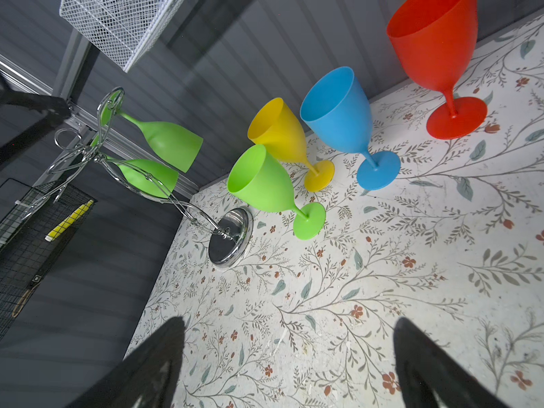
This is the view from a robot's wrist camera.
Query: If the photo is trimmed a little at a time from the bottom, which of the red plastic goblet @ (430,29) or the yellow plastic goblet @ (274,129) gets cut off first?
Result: the yellow plastic goblet
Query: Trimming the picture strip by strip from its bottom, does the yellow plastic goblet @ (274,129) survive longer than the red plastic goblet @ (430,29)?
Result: no
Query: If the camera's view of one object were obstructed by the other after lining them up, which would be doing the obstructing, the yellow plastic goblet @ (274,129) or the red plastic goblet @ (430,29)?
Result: the red plastic goblet
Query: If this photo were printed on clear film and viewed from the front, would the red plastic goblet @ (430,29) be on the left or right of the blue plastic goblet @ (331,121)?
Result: right
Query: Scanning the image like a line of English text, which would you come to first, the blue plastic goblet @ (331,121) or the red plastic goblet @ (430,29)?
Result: the blue plastic goblet
